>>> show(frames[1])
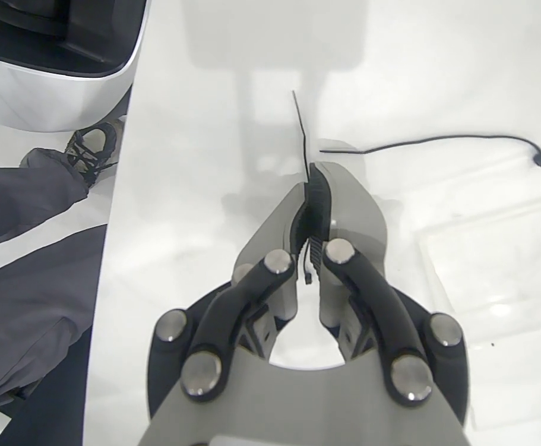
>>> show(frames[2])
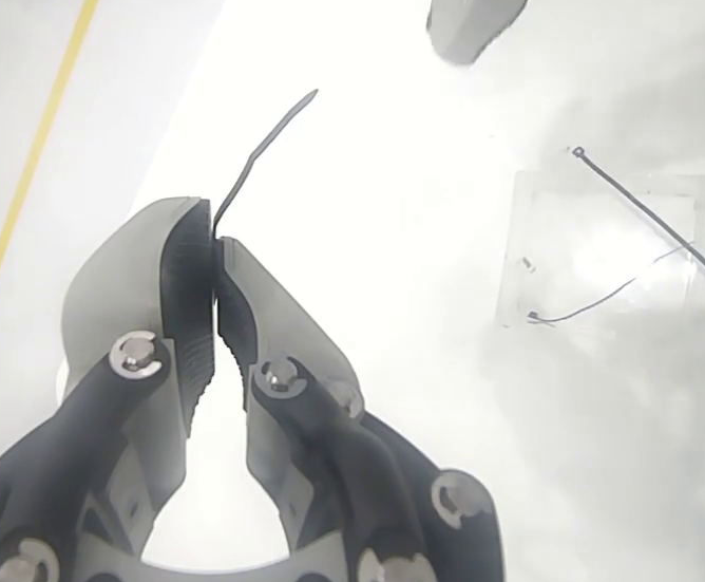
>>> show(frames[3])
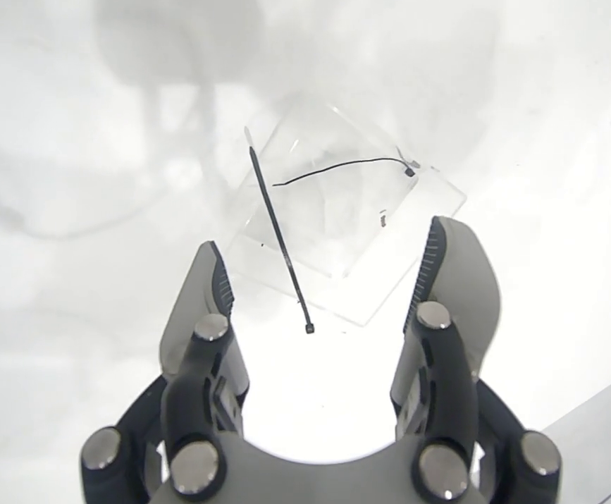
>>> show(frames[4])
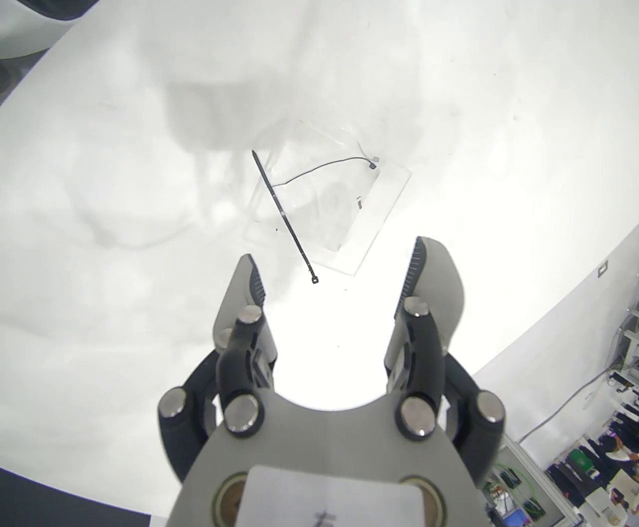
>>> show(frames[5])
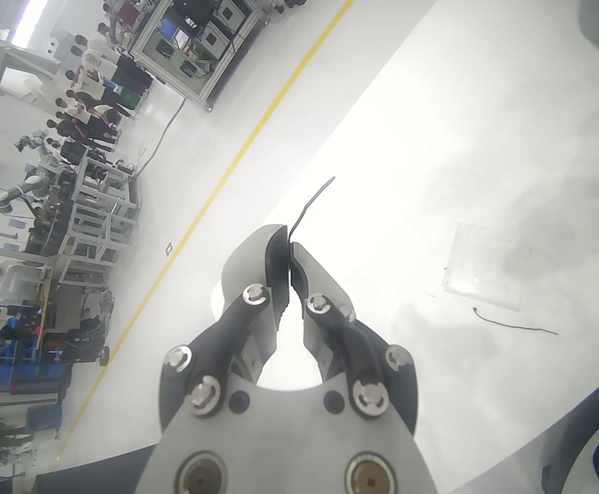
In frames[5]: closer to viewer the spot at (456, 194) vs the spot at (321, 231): spot at (456, 194)
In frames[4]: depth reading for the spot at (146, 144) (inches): 5.9
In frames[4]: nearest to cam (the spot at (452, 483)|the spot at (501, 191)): spot at (452, 483)
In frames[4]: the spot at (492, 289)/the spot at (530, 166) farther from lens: spot at (492, 289)
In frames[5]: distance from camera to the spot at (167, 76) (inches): 89.2
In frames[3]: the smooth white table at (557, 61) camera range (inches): 7.4
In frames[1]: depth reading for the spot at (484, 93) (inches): 3.5
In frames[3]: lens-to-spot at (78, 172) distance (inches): 6.3
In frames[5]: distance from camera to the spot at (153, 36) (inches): 79.6
